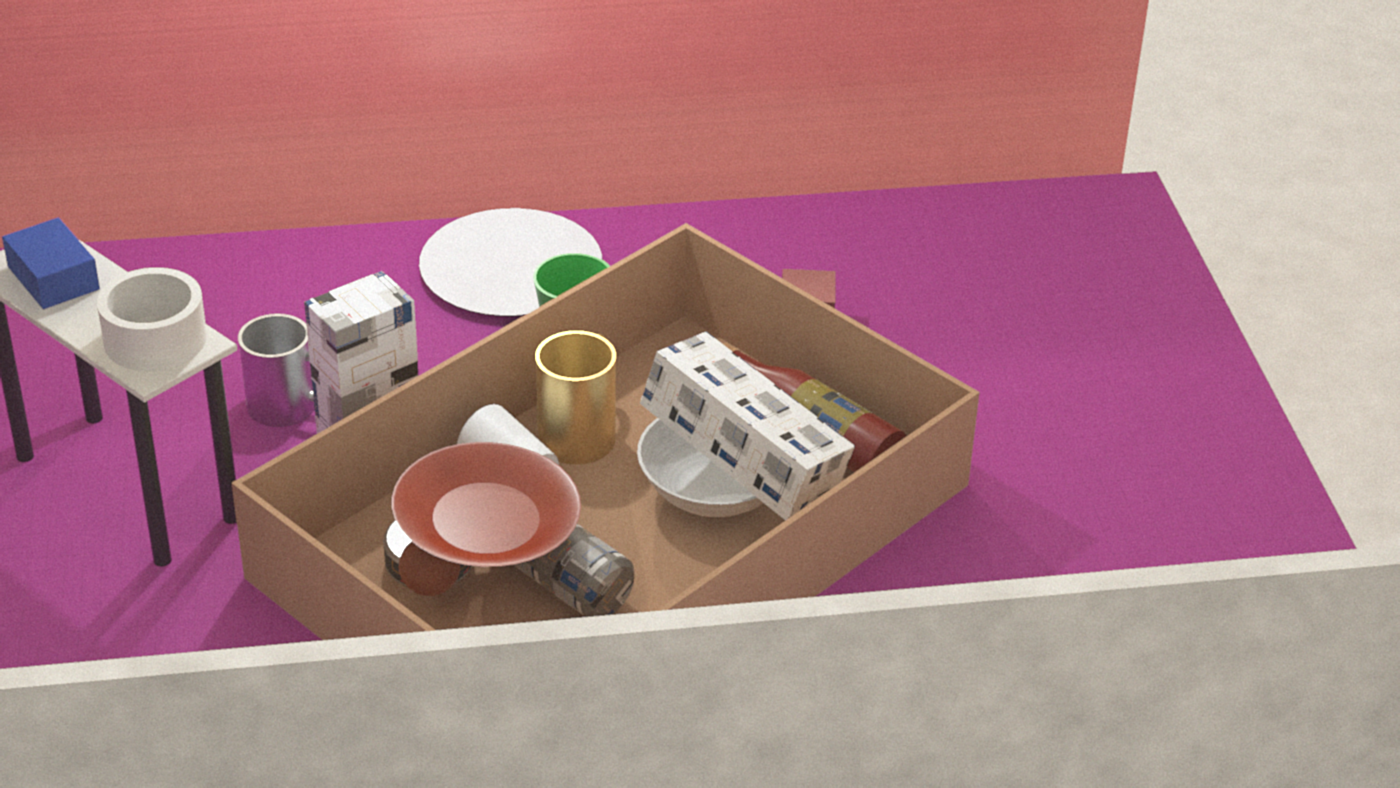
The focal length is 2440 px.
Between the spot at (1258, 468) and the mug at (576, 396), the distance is 0.7 m.
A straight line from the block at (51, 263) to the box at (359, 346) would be 0.3 m long.
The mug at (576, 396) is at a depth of 2.4 m.
